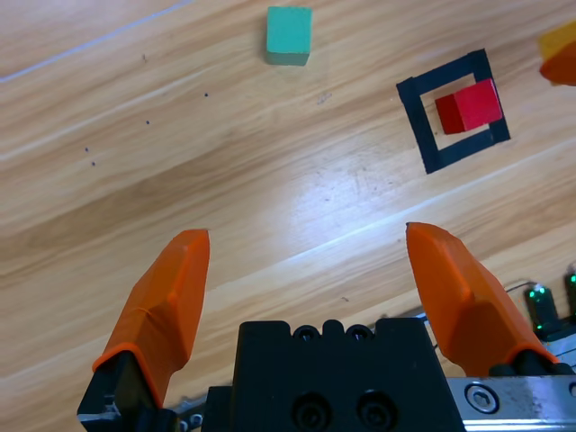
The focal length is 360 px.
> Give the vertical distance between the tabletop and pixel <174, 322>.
~28.7 centimetres
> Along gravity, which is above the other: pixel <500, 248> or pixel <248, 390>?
Pixel <248, 390>
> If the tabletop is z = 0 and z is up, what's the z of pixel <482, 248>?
~0.0 centimetres
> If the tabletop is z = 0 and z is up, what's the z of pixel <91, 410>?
~31.7 centimetres
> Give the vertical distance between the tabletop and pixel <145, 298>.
~28.7 centimetres
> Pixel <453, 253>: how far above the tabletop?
~27.7 centimetres
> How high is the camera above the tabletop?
~38.3 centimetres
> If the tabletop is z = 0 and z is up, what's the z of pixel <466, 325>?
~29.1 centimetres
